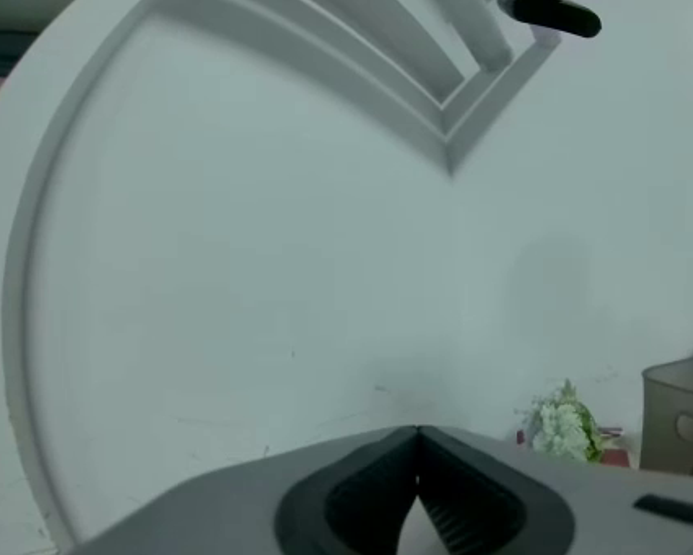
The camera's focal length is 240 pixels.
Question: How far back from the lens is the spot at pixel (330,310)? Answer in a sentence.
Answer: The spot at pixel (330,310) sits 17.0 in from the camera.

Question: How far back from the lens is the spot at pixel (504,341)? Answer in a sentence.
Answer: The spot at pixel (504,341) sits 23.4 in from the camera.

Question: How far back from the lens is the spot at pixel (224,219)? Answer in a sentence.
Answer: The spot at pixel (224,219) sits 14.0 in from the camera.

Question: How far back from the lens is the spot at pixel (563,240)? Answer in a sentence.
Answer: The spot at pixel (563,240) sits 19.1 in from the camera.

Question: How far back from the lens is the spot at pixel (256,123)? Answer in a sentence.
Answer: The spot at pixel (256,123) sits 15.8 in from the camera.

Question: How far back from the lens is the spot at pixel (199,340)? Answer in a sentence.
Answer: The spot at pixel (199,340) sits 12.2 in from the camera.

